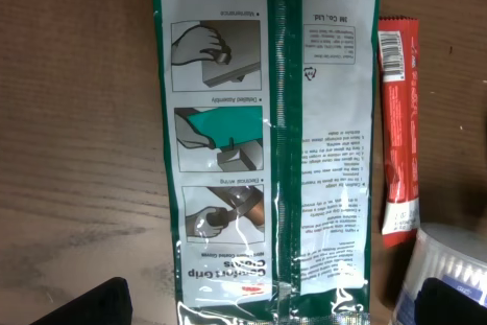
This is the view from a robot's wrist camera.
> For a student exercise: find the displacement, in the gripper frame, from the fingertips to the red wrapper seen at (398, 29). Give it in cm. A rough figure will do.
8 cm right, then 6 cm up, then 17 cm forward
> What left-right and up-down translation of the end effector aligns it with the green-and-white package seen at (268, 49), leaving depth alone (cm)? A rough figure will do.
0 cm left, then 5 cm up
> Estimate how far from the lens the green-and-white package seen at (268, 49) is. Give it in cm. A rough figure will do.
roughly 19 cm
